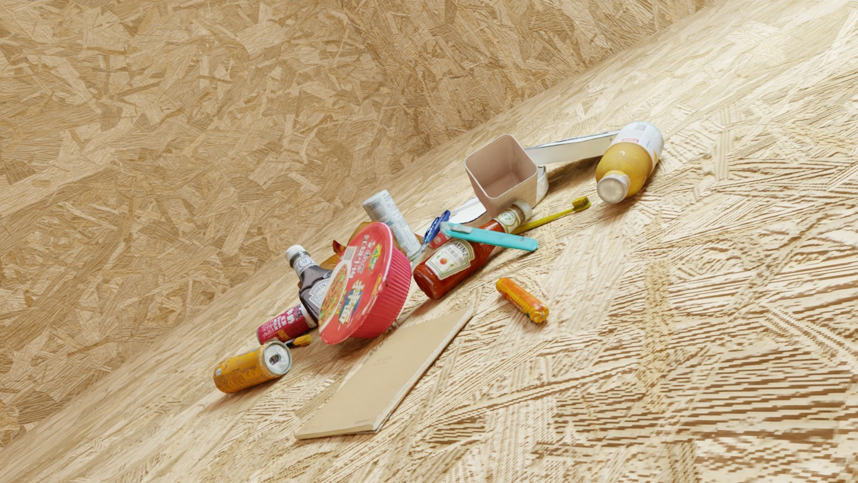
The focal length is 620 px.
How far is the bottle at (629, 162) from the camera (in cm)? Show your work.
Opposite edges: (653, 124), (604, 201)
True size: about 12.4 cm
Size in pixels = sqrt((653 - 604)^2 + (201 - 124)^2) = 91 px
Depth = focal length * true size / size in pixels = 620 * 12.4 / 91 = 84.5 cm
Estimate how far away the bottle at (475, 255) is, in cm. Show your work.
Opposite edges: (418, 286), (528, 204)
True size: about 20.2 cm
Size in pixels = sqrt((528 - 418)^2 + (286 - 204)^2) = 137 px
Depth = focal length * true size / size in pixels = 620 * 20.2 / 137 = 91.4 cm
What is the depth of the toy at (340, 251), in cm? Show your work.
Opposite edges: (297, 283), (403, 250)
True size: about 20.6 cm
Size in pixels = sqrt((403 - 297)^2 + (283 - 250)^2) = 111 px
Depth = focal length * true size / size in pixels = 620 * 20.6 / 111 = 115.1 cm
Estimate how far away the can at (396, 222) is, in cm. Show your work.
Opposite edges: (373, 195), (414, 261)
True size: about 15.5 cm
Size in pixels = sqrt((414 - 373)^2 + (261 - 195)^2) = 78 px
Depth = focal length * true size / size in pixels = 620 * 15.5 / 78 = 123.2 cm
